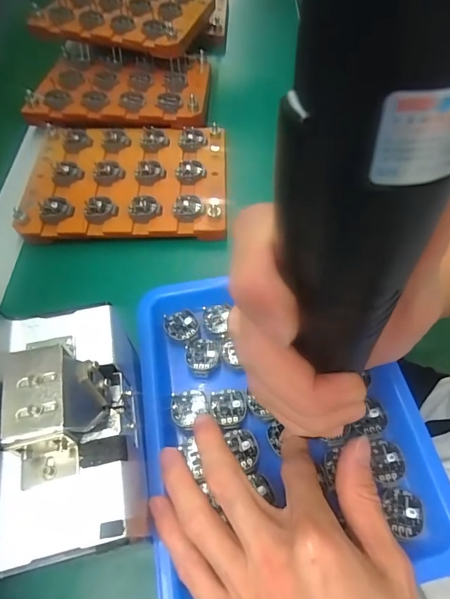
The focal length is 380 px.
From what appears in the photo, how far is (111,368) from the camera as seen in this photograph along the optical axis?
204 millimetres

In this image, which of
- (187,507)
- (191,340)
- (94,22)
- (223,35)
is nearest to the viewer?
(187,507)

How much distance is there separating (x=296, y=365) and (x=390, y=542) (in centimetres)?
11.5

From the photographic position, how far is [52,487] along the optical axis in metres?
0.17

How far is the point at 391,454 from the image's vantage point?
23.2 centimetres

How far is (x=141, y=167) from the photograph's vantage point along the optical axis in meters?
0.38

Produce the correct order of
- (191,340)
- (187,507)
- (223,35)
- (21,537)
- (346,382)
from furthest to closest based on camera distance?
1. (223,35)
2. (191,340)
3. (187,507)
4. (21,537)
5. (346,382)

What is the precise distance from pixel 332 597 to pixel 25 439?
0.463 feet

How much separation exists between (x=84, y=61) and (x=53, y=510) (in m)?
0.51

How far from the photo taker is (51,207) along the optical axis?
0.35 m

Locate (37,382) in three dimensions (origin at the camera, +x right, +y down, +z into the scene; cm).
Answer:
(-8.4, 3.8, 17.5)

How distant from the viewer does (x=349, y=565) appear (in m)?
0.15

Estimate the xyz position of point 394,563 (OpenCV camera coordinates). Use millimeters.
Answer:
(79, 123, 166)

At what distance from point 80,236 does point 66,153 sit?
0.12 m

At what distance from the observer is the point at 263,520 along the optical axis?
171mm

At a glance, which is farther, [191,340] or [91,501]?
[191,340]

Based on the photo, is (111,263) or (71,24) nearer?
(111,263)

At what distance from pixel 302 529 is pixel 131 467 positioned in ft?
0.33

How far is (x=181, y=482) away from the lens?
19.6cm

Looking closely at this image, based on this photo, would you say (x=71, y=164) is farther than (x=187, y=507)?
Yes

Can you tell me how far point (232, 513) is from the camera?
17.5cm

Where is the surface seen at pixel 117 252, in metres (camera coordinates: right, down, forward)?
(-0.101, -0.044, 0.368)

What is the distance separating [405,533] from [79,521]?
0.18 metres
